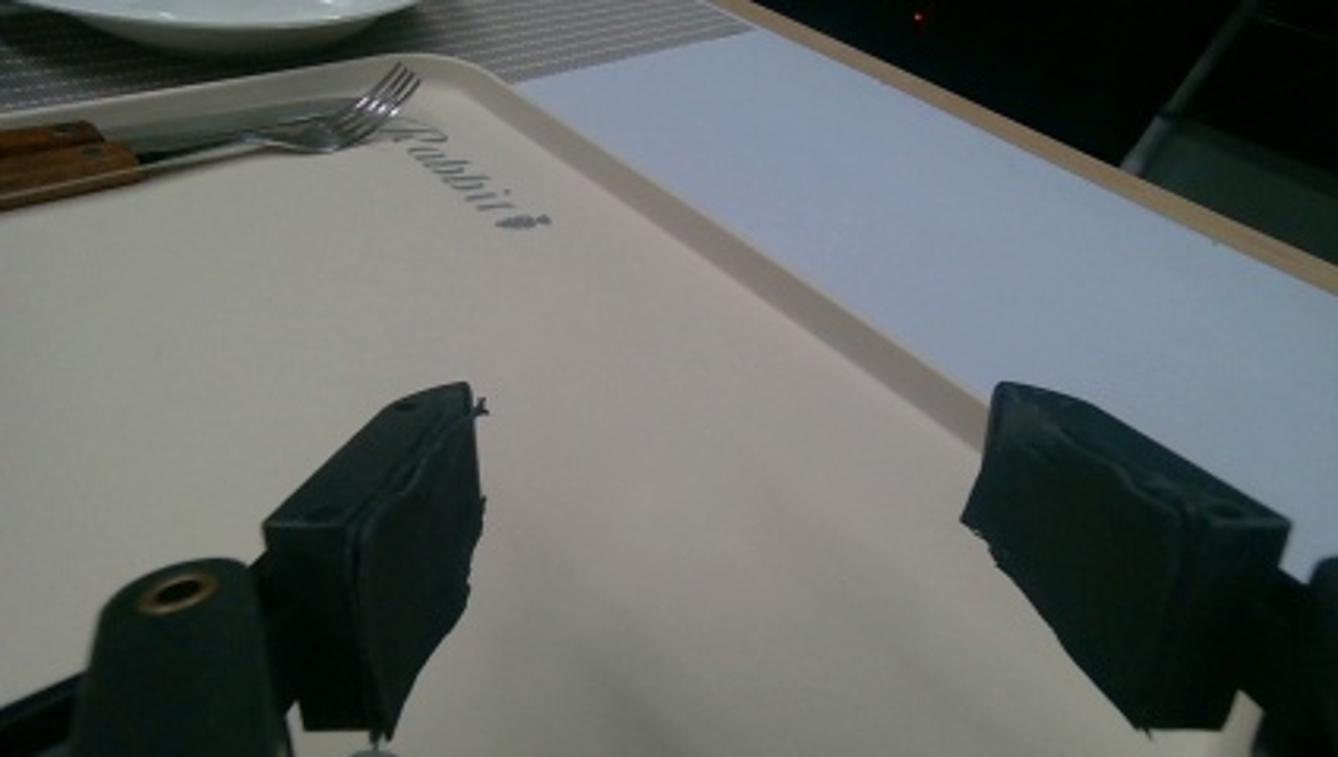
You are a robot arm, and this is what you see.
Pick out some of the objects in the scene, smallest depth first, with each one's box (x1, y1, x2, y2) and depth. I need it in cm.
beige tray: [0, 57, 1231, 757]; 17.9 cm
fork with wooden handle: [0, 63, 420, 211]; 21.9 cm

